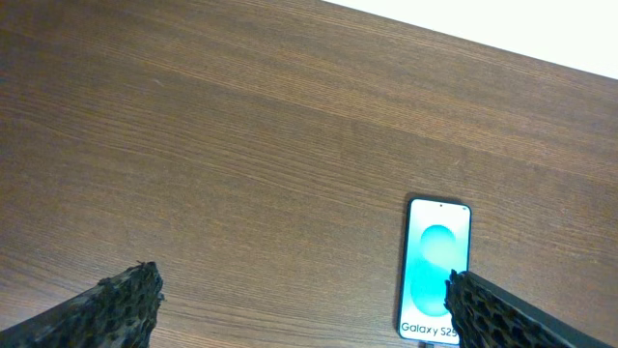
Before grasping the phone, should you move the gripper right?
Yes
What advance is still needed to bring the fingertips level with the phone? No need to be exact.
9 inches
